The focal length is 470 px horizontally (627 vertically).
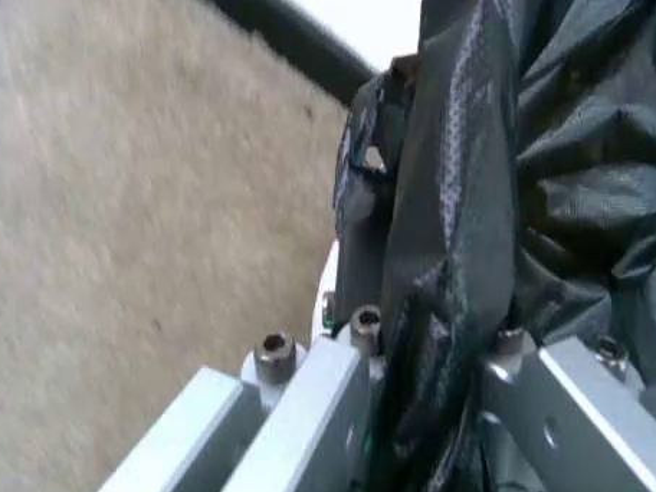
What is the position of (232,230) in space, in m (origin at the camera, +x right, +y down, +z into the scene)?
(-0.080, -0.010, 0.406)

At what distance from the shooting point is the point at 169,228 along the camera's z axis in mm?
388

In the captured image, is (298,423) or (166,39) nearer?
(298,423)

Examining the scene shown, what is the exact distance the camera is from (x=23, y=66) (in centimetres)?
39.5

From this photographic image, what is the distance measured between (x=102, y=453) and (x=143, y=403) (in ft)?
0.105

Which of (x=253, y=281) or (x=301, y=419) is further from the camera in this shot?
(x=253, y=281)

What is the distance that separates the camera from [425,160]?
0.096m

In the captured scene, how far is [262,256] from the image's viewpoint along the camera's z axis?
15.99 inches

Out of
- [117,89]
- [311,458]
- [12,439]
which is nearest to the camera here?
[311,458]

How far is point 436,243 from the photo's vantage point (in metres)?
0.091

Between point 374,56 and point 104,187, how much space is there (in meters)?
0.256

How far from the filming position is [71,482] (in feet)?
1.009

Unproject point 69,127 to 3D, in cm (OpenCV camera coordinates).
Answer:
(-20.8, -7.2, 39.0)

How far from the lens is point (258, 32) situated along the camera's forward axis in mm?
481

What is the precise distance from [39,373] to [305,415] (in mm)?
312

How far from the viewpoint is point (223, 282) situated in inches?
15.24

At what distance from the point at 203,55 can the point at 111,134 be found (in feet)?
0.358

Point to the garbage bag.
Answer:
(600, 150)
